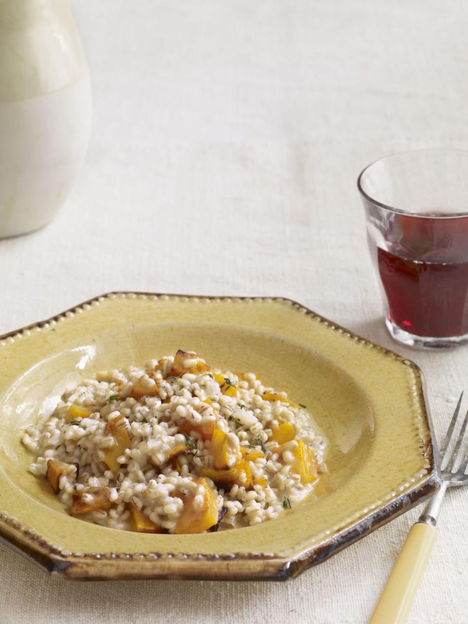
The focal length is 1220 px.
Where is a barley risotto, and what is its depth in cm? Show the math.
Pixel: (177, 448)
Opposite edges: (22, 440), (324, 450)
Apparent size = √((324 - 22)² + (450 - 440)²) = 302 px
Real size ≈ 16.8 cm
Depth = focal length × real size / apparent size = 1220 × 16.8 / 302 = 67.9 cm
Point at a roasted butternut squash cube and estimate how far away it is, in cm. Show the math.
Pixel: (198, 514)
Opposite edges: (185, 534), (210, 487)
Apparent size = √((210 - 185)² + (534 - 487)²) = 53 px
Real size ≈ 2.7 cm
Depth = focal length × real size / apparent size = 1220 × 2.7 / 53 = 62.2 cm
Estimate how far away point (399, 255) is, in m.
0.83
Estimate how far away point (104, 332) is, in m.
0.80
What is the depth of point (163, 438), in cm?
66.8
